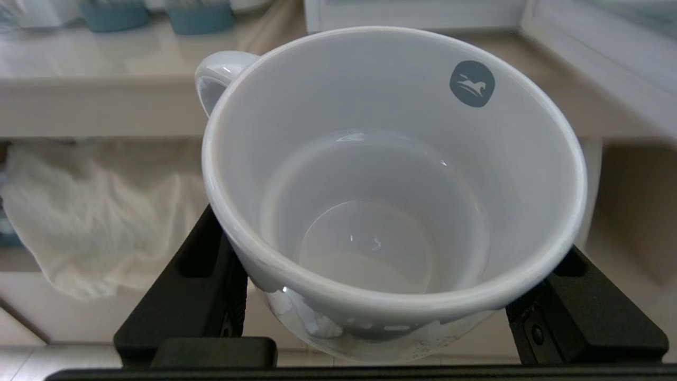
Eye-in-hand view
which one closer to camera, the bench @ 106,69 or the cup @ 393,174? the cup
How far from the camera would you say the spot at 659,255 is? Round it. 76 centimeters
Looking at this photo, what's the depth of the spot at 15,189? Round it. 83 centimeters
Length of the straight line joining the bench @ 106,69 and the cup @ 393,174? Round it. 56 centimeters
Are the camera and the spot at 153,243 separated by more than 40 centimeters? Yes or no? yes
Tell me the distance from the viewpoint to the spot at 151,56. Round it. 55 centimeters
